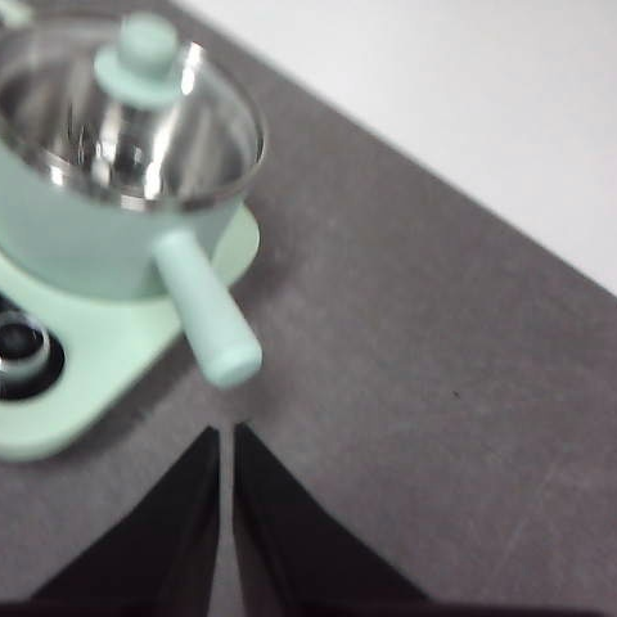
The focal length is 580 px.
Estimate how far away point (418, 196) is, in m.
0.643
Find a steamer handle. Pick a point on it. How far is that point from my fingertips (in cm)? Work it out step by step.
Where the fingertips would meet: pixel (228, 445), depth ≈ 12.3 cm
Steamer handle: pixel (207, 309), depth ≈ 28.8 cm
Forward = object depth - fingertip depth = 28.8 - 12.3 = 16.5 cm
Right of the fingertips ≈ -0.9 cm
Down from the fingertips ≈ -2.8 cm
Straight-line distance = sqrt(forward^2 + right^2 + down^2) = sqrt(16.5^2 + (-0.9)^2 + (-2.8)^2) = 16.8 cm
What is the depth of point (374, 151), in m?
0.669
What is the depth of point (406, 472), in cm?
41.8
